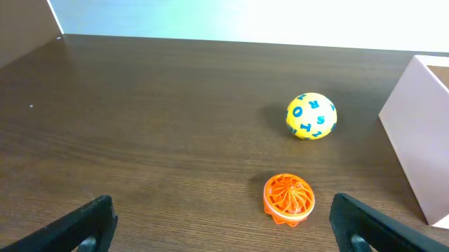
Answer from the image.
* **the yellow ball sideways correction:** right 11 centimetres
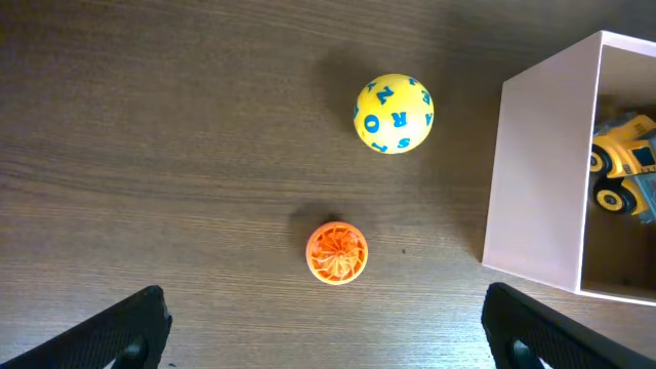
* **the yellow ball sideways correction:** right 5 centimetres
